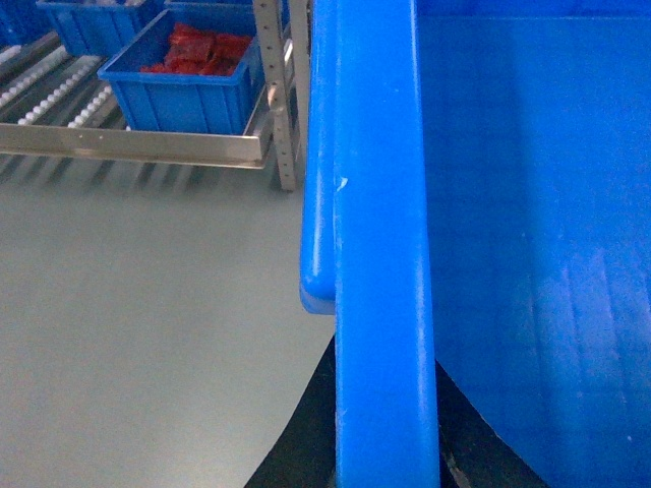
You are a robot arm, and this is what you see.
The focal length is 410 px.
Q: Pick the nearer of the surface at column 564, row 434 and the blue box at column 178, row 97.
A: The surface at column 564, row 434 is in front.
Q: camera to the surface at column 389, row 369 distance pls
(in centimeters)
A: That's 6 centimeters.
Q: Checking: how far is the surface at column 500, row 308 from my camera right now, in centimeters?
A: Approximately 22 centimeters.
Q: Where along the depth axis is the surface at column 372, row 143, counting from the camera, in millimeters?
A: Maybe 69 millimeters.
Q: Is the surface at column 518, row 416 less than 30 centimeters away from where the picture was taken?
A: Yes.
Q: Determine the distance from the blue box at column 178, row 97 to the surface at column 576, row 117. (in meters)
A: I get 0.97 meters.
